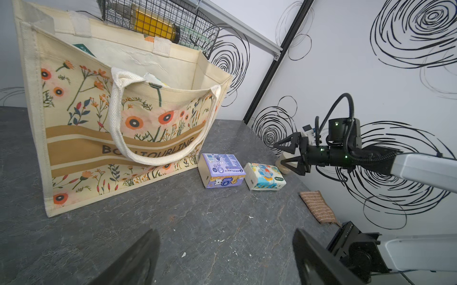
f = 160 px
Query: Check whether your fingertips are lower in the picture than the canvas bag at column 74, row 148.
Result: Yes
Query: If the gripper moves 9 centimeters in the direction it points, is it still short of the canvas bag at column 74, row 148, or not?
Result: Yes
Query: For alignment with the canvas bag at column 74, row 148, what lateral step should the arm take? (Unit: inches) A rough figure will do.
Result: Left: 10 inches
